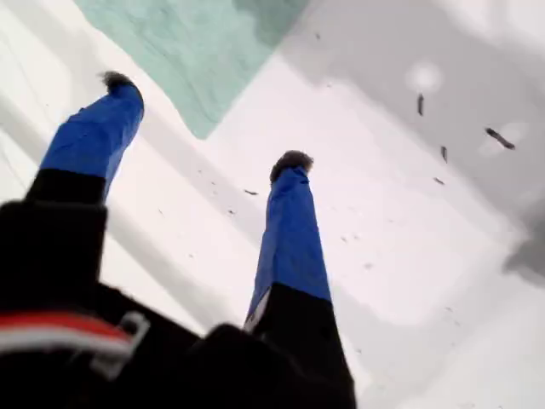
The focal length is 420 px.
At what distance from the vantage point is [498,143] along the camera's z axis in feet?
0.679

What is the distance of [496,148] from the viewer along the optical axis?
0.209 metres
